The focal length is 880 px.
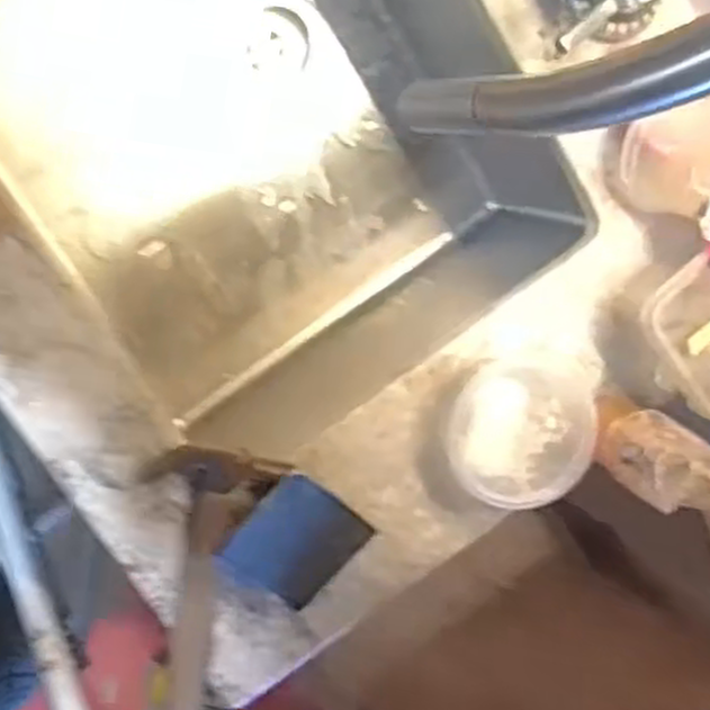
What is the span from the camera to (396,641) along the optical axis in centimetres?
206.0

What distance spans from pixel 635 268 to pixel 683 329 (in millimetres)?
73

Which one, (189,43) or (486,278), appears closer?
(486,278)

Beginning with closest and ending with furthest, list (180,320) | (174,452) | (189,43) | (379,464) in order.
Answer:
1. (174,452)
2. (379,464)
3. (180,320)
4. (189,43)

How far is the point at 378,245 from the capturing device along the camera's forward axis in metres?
0.951

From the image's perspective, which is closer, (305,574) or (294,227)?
(305,574)

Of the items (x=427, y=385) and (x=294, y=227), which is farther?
(x=294, y=227)

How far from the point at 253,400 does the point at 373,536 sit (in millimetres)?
221

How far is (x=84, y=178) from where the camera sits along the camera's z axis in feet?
3.851

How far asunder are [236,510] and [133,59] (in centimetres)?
73.1

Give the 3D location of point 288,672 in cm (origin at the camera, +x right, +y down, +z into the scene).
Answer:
(-6.2, 25.6, 76.7)

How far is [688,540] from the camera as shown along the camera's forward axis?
1766mm

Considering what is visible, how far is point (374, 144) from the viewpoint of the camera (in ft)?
3.019

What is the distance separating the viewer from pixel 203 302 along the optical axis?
0.887 metres

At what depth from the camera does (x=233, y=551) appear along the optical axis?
27.74 inches

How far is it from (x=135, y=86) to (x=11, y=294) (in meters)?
0.645

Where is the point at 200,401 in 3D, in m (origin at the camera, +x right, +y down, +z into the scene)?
(-0.163, 0.046, 0.915)

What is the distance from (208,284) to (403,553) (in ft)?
1.028

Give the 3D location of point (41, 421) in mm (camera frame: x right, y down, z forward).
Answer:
(-237, 50, 641)

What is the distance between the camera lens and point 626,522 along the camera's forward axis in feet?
6.098

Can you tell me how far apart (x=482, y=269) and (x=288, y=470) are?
34.6cm

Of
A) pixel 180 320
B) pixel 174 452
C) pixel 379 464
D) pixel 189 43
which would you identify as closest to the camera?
pixel 174 452

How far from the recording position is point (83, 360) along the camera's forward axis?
635mm
